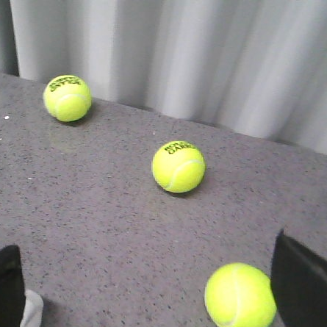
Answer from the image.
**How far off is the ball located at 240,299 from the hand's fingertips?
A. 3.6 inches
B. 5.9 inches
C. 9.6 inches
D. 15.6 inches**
C.

